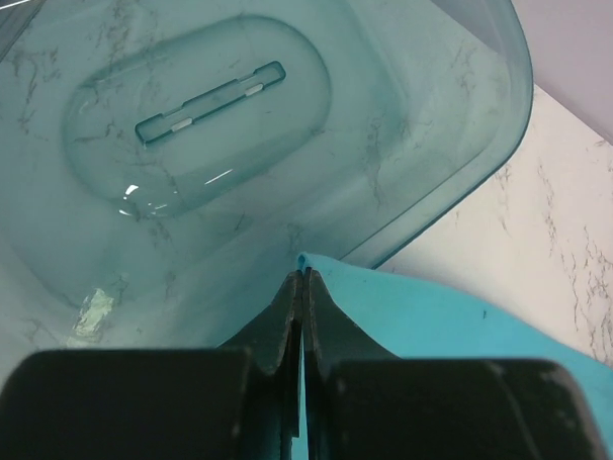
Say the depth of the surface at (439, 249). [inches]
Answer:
12.2 in
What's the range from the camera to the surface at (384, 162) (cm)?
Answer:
30.0 cm
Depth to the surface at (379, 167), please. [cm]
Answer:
29.8 cm
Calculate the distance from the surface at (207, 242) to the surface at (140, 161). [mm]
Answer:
63 mm
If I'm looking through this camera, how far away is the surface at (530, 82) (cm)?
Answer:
24.7 cm
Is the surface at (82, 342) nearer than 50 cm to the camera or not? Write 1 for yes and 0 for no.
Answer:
1
